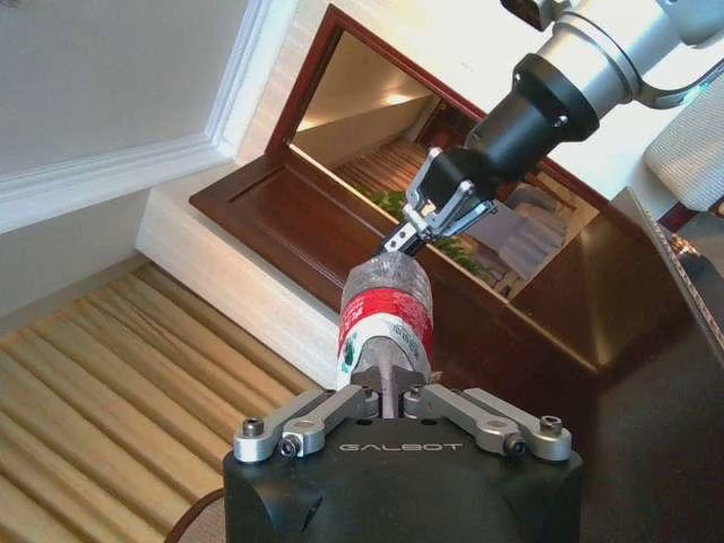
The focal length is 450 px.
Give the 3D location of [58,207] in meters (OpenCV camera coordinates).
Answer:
(-1.308, -0.292, 1.889)

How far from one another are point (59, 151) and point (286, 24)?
4.465 ft

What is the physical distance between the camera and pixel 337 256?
2.374 metres

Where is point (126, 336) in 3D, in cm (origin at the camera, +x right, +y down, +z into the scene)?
(-138.6, 35.5, 258.1)

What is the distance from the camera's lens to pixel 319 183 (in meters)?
2.694

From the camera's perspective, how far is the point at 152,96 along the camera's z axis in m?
2.250

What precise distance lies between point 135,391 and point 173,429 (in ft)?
0.964

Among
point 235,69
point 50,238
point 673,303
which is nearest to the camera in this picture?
point 673,303

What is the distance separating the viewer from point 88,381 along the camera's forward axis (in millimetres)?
2287

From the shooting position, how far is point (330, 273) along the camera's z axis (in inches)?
89.65

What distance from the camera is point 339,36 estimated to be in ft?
8.162

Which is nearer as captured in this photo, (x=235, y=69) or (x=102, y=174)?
(x=102, y=174)

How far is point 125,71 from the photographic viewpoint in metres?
2.000

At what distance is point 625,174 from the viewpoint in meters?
1.864

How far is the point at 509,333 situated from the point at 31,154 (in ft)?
6.905

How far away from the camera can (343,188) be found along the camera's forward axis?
2.637 m

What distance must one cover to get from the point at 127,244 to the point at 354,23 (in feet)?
5.733

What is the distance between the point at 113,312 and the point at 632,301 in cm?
284.1

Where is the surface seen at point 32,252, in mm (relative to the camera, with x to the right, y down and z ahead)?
(-1417, -98, 1885)

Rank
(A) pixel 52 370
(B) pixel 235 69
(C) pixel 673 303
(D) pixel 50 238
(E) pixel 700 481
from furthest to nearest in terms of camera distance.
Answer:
1. (B) pixel 235 69
2. (A) pixel 52 370
3. (D) pixel 50 238
4. (C) pixel 673 303
5. (E) pixel 700 481

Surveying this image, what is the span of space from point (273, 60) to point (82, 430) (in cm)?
221.5

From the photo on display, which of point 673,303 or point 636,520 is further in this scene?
point 673,303

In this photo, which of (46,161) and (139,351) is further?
(139,351)
